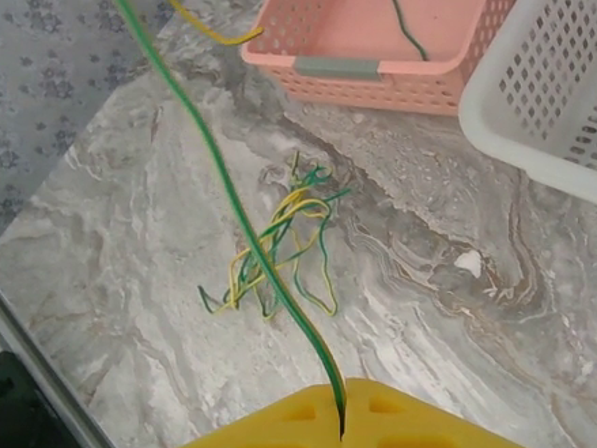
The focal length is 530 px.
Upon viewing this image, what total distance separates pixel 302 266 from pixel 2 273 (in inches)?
16.00

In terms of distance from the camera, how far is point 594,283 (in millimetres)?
343

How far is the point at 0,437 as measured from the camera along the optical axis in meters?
0.470

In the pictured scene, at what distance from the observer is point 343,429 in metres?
0.074

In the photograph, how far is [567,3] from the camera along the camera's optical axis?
35.1 centimetres

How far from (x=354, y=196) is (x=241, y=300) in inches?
5.29

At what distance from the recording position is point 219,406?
0.442 meters

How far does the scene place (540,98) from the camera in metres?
0.360

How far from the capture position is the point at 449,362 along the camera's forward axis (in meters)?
0.369

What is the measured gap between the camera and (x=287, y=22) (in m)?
0.513

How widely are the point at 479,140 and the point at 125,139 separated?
46.4cm

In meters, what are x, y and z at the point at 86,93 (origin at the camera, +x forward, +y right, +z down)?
(0.749, -0.293, -0.181)

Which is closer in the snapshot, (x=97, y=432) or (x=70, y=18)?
(x=97, y=432)

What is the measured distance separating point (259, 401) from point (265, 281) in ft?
0.325

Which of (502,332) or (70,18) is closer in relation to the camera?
(502,332)

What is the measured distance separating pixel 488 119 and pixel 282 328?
23.5 cm

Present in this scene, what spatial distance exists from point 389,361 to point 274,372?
9.7 centimetres

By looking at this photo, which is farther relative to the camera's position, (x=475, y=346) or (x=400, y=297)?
(x=400, y=297)

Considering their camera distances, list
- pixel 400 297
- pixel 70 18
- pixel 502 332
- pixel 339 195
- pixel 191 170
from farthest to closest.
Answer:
pixel 70 18 → pixel 191 170 → pixel 339 195 → pixel 400 297 → pixel 502 332

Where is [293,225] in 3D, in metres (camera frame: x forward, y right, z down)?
(0.479, -0.004, 0.001)

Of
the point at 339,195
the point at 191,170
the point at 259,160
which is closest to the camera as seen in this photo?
the point at 339,195

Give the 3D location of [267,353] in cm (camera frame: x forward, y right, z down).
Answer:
(44.1, -2.5, 10.6)

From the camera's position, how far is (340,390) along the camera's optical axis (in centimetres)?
8.7
